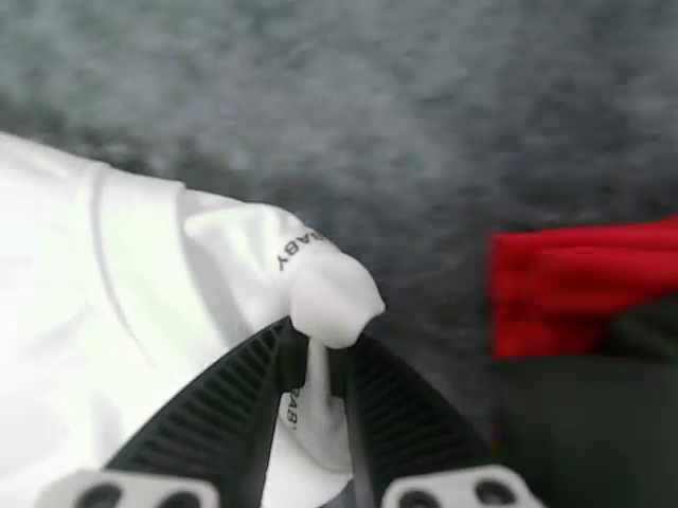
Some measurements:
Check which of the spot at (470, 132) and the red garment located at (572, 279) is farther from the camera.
the spot at (470, 132)
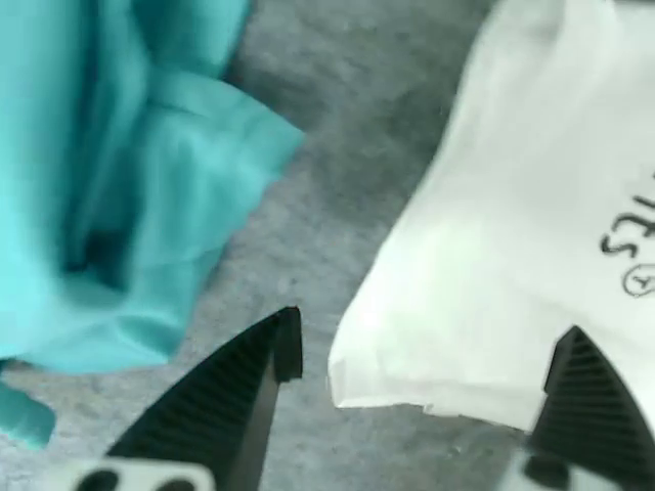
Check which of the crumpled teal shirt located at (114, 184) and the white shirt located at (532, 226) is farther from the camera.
the white shirt
